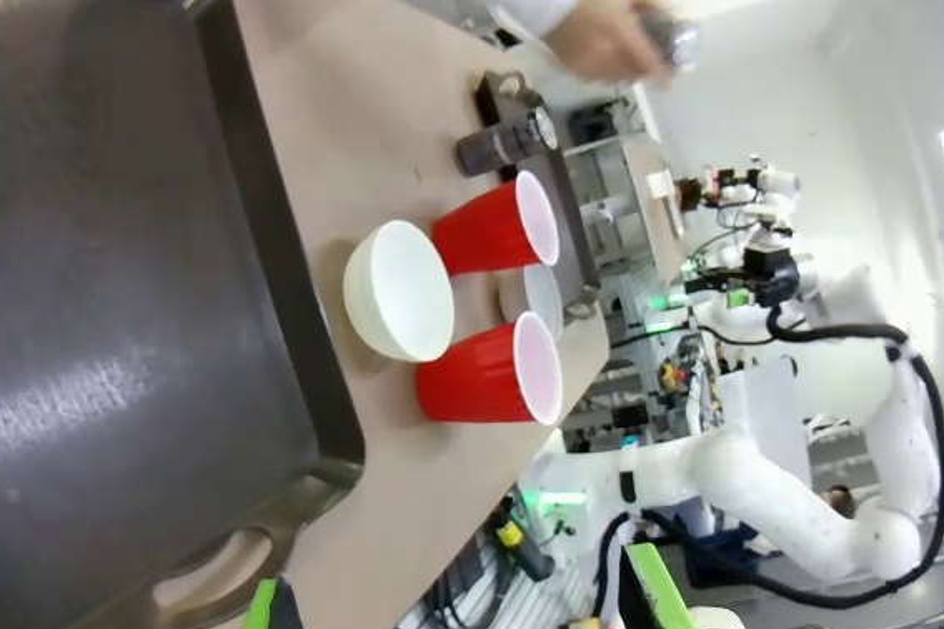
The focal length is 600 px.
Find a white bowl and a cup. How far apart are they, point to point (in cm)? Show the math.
White bowl: at (397, 287), depth ≈ 46.5 cm
Cup: at (501, 375), depth ≈ 47.7 cm
Difference across the image ≈ 10.8 cm
Depth difference = 47.7 − 46.5 = 1.2 cm
Total distance = √(difference across the image² + depth difference²) = √(10.8² + 1.2²) = 10.9 cm
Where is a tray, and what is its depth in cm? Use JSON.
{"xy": [124, 390], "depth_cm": 28.4}
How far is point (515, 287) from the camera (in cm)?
77.1
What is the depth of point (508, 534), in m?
0.871
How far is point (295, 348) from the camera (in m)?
0.399
